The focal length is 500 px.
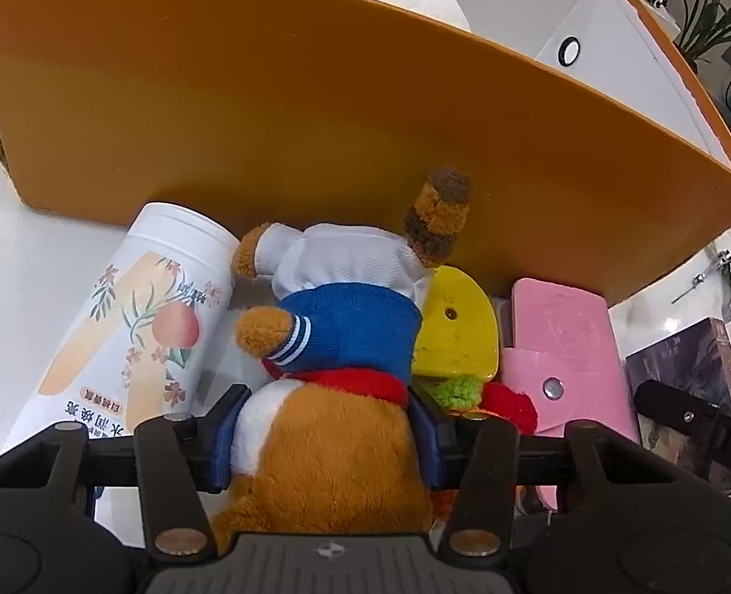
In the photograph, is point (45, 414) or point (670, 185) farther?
point (670, 185)

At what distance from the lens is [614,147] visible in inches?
5.66

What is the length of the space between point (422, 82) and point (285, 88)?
0.04 metres

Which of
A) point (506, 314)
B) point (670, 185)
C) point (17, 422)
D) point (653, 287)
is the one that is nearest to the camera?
point (17, 422)

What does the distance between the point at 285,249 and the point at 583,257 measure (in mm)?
133

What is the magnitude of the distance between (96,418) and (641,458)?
0.14m

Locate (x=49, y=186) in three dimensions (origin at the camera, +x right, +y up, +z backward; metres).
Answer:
(-0.115, 0.040, -0.154)

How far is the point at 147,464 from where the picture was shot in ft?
0.26

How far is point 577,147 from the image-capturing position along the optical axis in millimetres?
144

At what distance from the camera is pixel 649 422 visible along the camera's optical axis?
8.48 inches

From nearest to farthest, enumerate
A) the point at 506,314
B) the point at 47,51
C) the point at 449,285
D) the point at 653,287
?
the point at 47,51 → the point at 449,285 → the point at 506,314 → the point at 653,287

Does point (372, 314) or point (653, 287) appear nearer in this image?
point (372, 314)

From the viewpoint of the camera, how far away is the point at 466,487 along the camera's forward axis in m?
0.08

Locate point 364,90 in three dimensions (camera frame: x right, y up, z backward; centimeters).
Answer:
(0.0, 5.5, -12.5)

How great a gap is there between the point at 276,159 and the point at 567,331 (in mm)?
149

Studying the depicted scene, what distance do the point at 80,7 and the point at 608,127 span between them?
0.501 ft

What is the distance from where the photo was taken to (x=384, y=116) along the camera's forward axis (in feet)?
0.44

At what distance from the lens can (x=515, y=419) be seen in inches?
6.81

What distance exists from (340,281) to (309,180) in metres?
0.04

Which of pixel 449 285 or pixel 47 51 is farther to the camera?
pixel 449 285

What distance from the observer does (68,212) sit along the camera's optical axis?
16.9 centimetres

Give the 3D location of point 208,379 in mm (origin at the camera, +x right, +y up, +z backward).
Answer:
(-55, -30, -169)

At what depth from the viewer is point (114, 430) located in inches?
5.33
